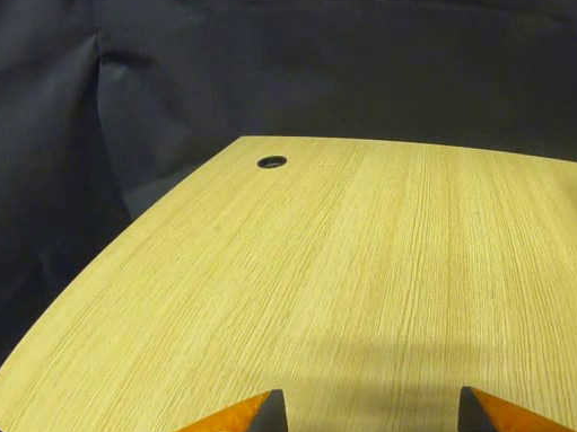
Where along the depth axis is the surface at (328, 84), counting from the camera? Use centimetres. 59.5cm
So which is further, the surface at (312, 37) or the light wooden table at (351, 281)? the surface at (312, 37)
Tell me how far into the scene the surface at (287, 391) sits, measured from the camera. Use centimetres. 23.0cm
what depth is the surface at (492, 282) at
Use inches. 11.6in
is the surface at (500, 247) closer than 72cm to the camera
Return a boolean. true
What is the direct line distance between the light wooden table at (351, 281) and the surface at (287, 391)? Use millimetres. 136mm
